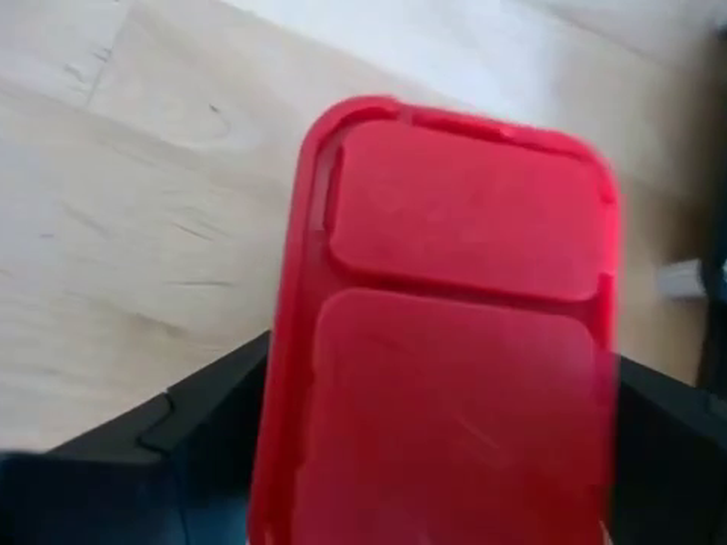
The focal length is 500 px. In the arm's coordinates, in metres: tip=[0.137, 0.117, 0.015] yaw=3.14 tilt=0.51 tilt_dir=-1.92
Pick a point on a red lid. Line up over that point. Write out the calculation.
Red lid: at (433, 444)
Going straight down, the gripper lands at: (425, 354)
Error right in the image ≈ -0.011 m
Error up in the image ≈ -0.009 m
Image right, in the arm's axes = (cos(yaw), sin(yaw)) = (cos(3.14), sin(3.14)) = (-1.000, 0.002)
Image up, in the arm's axes = (-sin(yaw), cos(yaw)) = (-0.002, -1.000)
Move = error right × image right + error up × image up = -0.011 × (-1.000, 0.002) + (-0.009) × (-0.002, -1.000) = (0.011, 0.009) m
Goal = tip + move = (0.137, 0.117) + (0.011, 0.009) = (0.148, 0.126) m
Distance to move = √(0.011² + 0.009²) = 0.014 m
Lined up already (within 0.02 m)? 0.014 < 0.02, so yes
